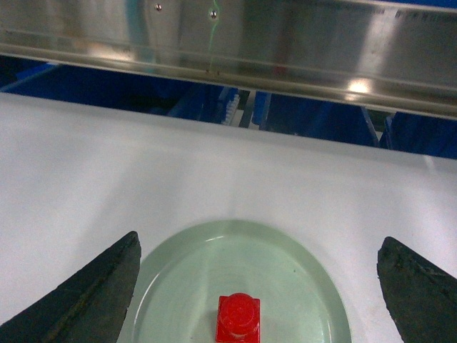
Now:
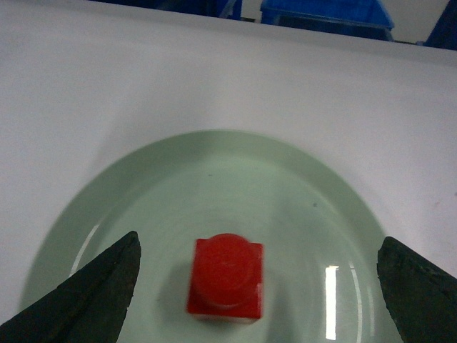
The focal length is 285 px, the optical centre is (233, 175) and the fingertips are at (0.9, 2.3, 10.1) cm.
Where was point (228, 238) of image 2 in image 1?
[240, 296]
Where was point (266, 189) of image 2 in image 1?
[262, 259]
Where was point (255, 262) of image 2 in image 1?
[256, 310]
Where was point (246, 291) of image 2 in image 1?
[251, 327]
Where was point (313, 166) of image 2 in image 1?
[293, 244]
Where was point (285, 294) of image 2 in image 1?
[274, 331]
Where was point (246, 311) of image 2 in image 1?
[251, 339]
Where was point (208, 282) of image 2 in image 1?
[229, 321]
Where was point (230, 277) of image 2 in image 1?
[241, 318]
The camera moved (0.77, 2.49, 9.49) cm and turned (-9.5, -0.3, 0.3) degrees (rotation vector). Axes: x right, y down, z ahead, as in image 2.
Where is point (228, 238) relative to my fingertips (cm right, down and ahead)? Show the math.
Match in image 1: (240, 296)
Lens distortion: small, but the shift is too small to rely on once the turn is undone
Estimated depth ≈ 10.6 cm
Right of the camera = (x − centre x) × depth ÷ focal length = (228 − 233) × 10.6 ÷ 285 = -0.2 cm
Down from the camera = (y − centre y) × depth ÷ focal length = (238 − 175) × 10.6 ÷ 285 = 2.3 cm
From the fingertips = (right, down, depth) − fingertips = (-0.2, 2.3, 10.6) − (0.9, 2.3, 10.1) = (-1.1, 0.0, 0.5) cm
Is that point where the fingertips would close? yes
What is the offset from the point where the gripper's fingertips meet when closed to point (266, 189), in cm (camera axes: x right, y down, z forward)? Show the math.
Match in image 1: (262, 259)
Lens distortion: small, but the shift is too small to rely on once the turn is undone
Estimated depth ≈ 17.9 cm
Right of the camera = (x − centre x) × depth ÷ focal length = (266 − 233) × 17.9 ÷ 285 = 2.1 cm
Down from the camera = (y − centre y) × depth ÷ focal length = (189 − 175) × 17.9 ÷ 285 = 0.9 cm
From the fingertips = (right, down, depth) − fingertips = (2.1, 0.9, 17.9) − (0.9, 2.3, 10.1) = (1.2, -1.4, 7.8) cm
Is that point where the fingertips would close? no
